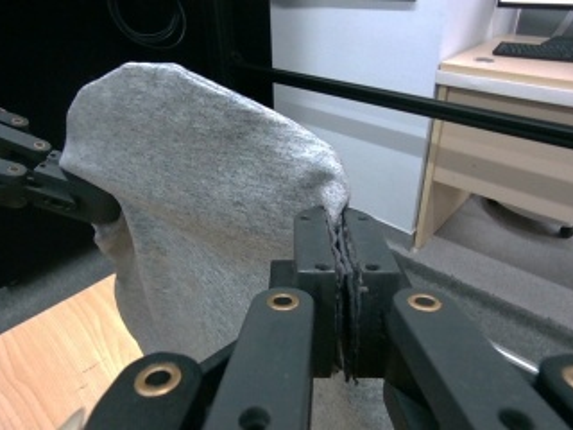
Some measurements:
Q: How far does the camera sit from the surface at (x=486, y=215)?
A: Its depth is about 1.742 meters.
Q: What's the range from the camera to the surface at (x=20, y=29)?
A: That's 1.107 meters.
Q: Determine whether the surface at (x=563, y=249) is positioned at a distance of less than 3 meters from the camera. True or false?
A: true
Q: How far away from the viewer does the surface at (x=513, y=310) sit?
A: It's 1.273 meters away.
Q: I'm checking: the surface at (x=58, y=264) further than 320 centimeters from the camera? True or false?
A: false
